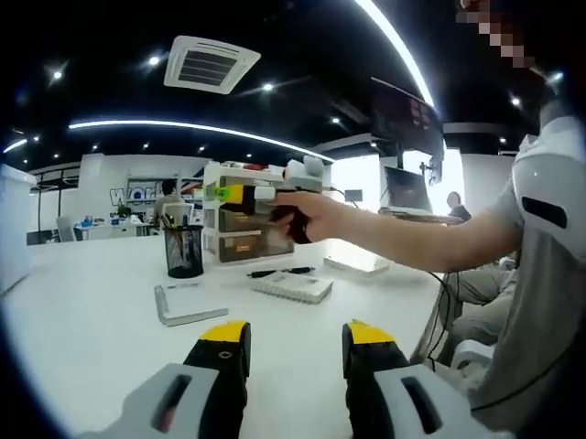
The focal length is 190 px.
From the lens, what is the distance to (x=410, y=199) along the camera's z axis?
35.82 inches

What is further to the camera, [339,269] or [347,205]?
[339,269]

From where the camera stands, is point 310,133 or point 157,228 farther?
point 310,133

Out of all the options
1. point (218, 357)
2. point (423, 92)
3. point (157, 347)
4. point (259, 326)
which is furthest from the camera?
point (423, 92)

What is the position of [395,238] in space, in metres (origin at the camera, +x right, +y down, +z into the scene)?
(0.163, 0.012, 0.293)

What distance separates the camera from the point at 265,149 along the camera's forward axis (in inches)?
206.66

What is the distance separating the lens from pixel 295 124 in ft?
12.399

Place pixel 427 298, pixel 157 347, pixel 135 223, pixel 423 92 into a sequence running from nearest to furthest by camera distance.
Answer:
1. pixel 157 347
2. pixel 427 298
3. pixel 423 92
4. pixel 135 223

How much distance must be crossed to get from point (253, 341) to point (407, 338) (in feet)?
0.532

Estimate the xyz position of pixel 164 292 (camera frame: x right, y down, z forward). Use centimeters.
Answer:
(-19.4, 9.0, 22.3)

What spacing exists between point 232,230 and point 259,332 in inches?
11.56

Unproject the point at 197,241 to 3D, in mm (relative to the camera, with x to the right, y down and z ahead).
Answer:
(-202, 23, 355)

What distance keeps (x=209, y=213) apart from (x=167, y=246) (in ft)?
0.555

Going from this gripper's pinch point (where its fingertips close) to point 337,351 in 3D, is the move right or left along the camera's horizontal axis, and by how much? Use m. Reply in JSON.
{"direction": "right", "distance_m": 0.040}

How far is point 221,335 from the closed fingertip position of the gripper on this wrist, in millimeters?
54

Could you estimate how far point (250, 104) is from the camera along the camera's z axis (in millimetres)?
2909

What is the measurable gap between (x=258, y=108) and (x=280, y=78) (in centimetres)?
94.2

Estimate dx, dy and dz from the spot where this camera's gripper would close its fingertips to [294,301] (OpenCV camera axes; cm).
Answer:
(-0.1, 5.2, 14.2)

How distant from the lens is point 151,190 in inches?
159.57

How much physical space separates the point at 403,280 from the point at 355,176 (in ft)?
16.952

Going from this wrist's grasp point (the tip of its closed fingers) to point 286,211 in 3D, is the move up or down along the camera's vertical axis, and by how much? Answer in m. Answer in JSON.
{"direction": "up", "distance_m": 0.083}

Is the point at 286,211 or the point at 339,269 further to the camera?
the point at 339,269

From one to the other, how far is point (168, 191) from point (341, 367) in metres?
2.818

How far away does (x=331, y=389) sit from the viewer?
0.107 m

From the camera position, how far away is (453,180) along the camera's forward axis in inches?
125.12

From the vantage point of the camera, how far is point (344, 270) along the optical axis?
417 mm

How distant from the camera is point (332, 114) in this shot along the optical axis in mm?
3331
